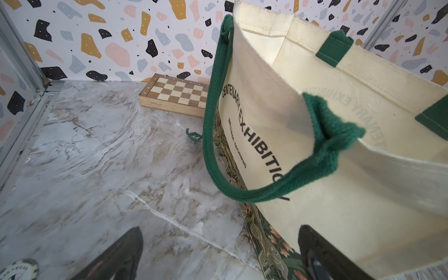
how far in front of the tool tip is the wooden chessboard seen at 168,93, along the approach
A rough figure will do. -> 14 inches.
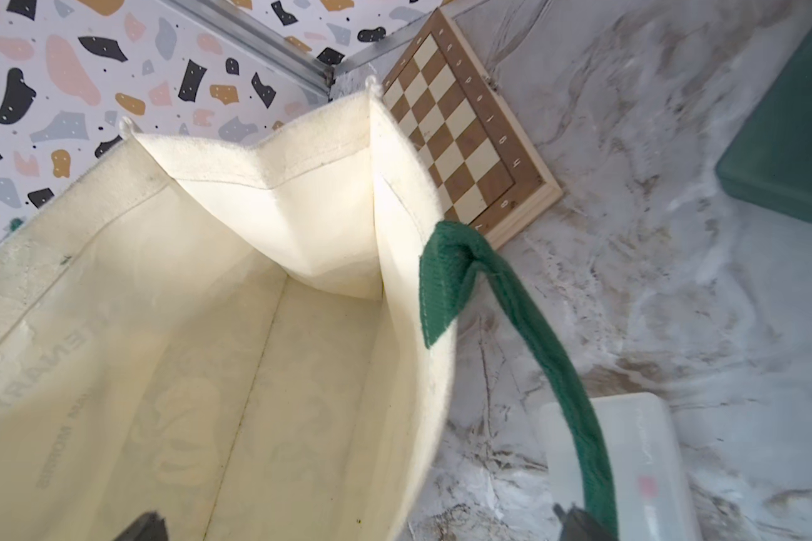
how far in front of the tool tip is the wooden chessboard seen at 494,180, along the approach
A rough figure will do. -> 11 inches.
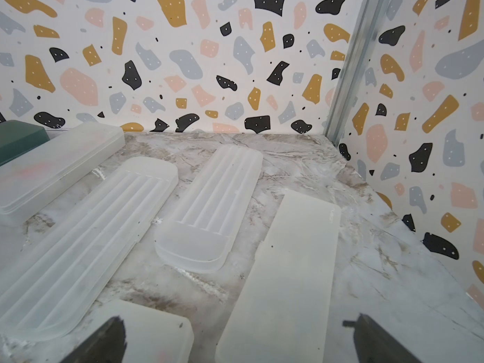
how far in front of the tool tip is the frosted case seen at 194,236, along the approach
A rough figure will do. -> 5 inches.
